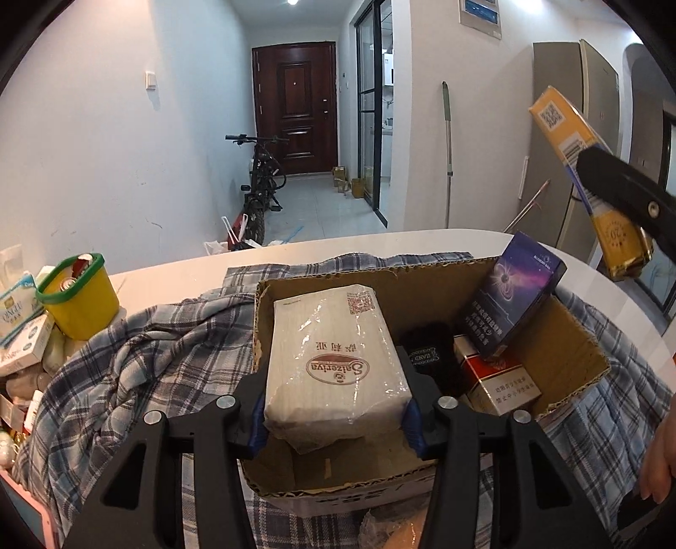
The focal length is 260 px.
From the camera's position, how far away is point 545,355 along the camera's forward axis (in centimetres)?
15.4

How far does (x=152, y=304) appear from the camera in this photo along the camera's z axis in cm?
30.0

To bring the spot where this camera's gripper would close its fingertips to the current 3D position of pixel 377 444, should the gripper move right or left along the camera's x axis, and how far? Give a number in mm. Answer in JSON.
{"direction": "right", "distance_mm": 29}

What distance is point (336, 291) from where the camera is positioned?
133 millimetres

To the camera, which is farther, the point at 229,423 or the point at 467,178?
the point at 467,178

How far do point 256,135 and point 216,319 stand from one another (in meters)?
3.92

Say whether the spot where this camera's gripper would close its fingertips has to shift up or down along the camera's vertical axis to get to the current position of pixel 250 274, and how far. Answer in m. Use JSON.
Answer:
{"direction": "up", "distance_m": 0.049}

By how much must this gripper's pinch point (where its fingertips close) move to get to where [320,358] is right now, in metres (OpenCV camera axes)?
(-0.006, -0.007, -0.035)

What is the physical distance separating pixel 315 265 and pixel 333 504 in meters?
0.30

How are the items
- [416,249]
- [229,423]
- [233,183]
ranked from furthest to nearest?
1. [233,183]
2. [416,249]
3. [229,423]

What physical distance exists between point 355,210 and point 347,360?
8.455 feet

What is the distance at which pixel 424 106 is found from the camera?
1106 mm

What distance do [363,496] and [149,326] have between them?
0.25m

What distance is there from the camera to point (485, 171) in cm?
135.6

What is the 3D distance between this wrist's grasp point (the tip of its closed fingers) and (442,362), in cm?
9.3

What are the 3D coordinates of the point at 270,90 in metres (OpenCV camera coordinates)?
(-0.981, -2.829, 2.893)

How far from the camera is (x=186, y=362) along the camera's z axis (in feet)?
0.71

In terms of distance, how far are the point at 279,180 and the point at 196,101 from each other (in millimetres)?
2338

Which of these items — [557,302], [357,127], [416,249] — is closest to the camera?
[557,302]

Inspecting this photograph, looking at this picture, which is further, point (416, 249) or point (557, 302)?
point (416, 249)

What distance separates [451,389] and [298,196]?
306.7cm

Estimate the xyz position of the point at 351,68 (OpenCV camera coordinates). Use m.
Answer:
(0.161, -2.604, 2.307)

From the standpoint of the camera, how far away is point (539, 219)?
1337mm

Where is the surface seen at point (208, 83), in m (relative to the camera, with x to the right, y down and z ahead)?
(-0.953, -1.489, 1.306)

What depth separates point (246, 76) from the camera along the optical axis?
236.6cm

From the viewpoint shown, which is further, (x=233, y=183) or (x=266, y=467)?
(x=233, y=183)

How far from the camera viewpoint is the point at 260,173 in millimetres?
2058
